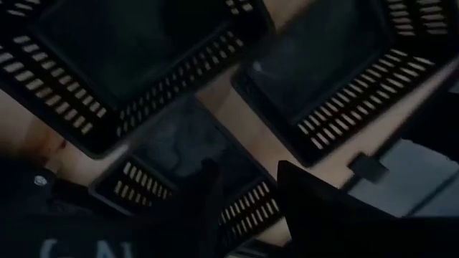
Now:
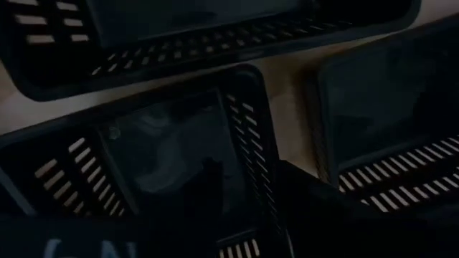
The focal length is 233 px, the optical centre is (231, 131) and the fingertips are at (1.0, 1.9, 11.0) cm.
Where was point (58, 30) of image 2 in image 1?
[90, 116]
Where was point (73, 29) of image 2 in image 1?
[96, 109]
